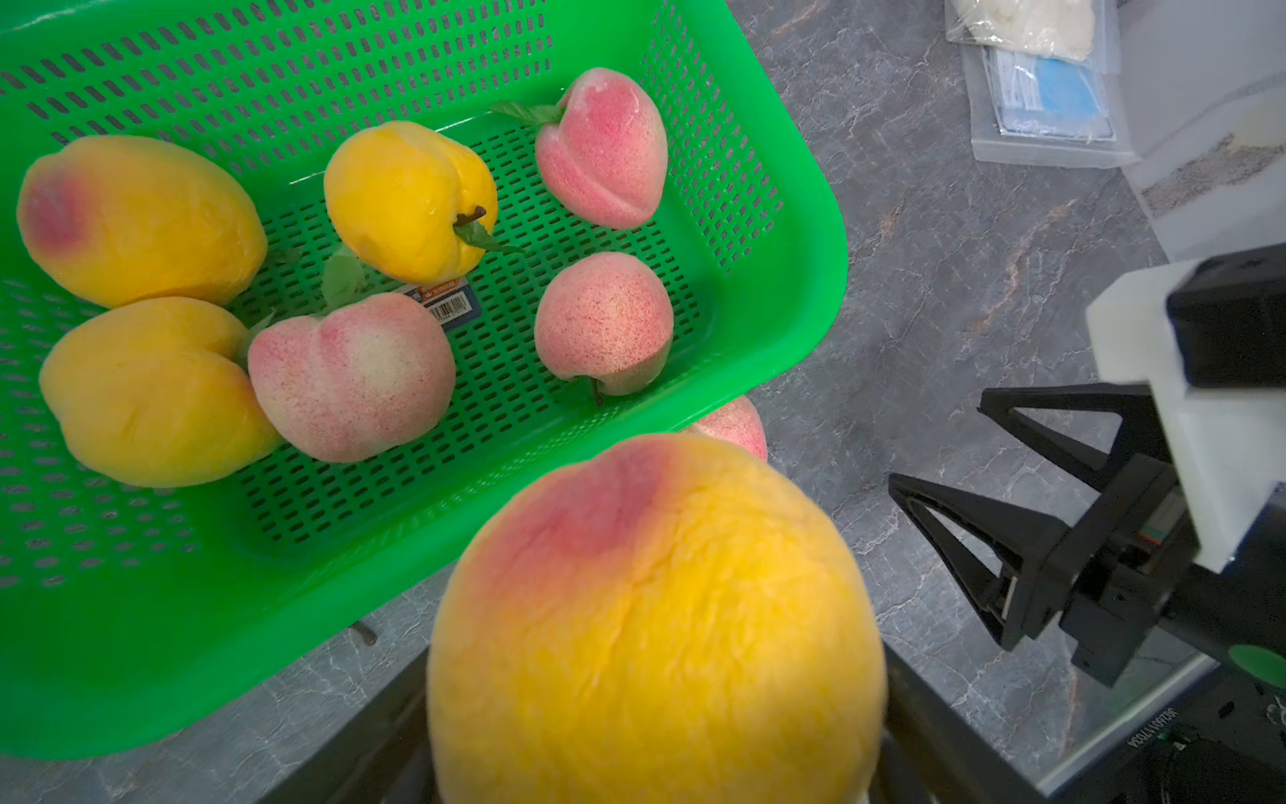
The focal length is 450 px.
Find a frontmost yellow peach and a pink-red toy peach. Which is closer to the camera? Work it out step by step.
Frontmost yellow peach: at (658, 657), depth ≈ 6.3 cm
Pink-red toy peach: at (355, 372), depth ≈ 18.8 cm
Compare the depths: 6.3 < 18.8
Closer: frontmost yellow peach
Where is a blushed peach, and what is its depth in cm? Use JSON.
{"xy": [600, 152], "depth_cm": 23.5}
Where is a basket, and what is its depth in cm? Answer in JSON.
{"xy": [167, 595], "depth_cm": 18.7}
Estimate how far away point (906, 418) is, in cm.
31.7
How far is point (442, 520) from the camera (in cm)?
17.0
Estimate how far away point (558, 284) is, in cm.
22.0
